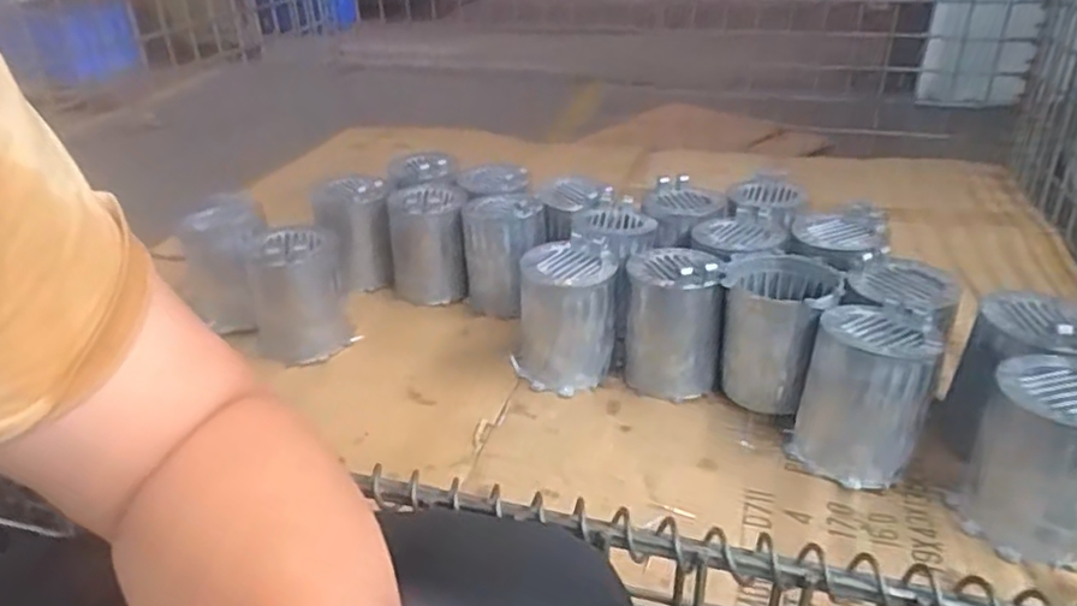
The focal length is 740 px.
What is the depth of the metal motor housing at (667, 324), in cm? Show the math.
Edges: (677, 248), (671, 401)
Actual span ≈ 13.9 cm
Span in pixels = sqrt((677 - 671)^2 + (401 - 248)^2) = 153 px
Distance from the camera = focal length * actual span / span in pixels = 740 * 13.9 / 153 = 67.2 cm
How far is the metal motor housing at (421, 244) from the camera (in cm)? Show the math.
Edges: (426, 183), (427, 305)
Actual span ≈ 14.0 cm
Span in pixels = sqrt((427 - 426)^2 + (305 - 183)^2) = 122 px
Distance from the camera = focal length * actual span / span in pixels = 740 * 14.0 / 122 = 84.9 cm
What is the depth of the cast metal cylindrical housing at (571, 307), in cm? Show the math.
Edges: (575, 236), (558, 395)
Actual span ≈ 14.8 cm
Span in pixels = sqrt((575 - 558)^2 + (395 - 236)^2) = 160 px
Distance from the camera = focal length * actual span / span in pixels = 740 * 14.8 / 160 = 68.5 cm
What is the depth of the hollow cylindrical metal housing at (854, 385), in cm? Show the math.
Edges: (891, 308), (842, 486)
Actual span ≈ 14.2 cm
Span in pixels = sqrt((891 - 842)^2 + (486 - 308)^2) = 185 px
Distance from the camera = focal length * actual span / span in pixels = 740 * 14.2 / 185 = 56.8 cm
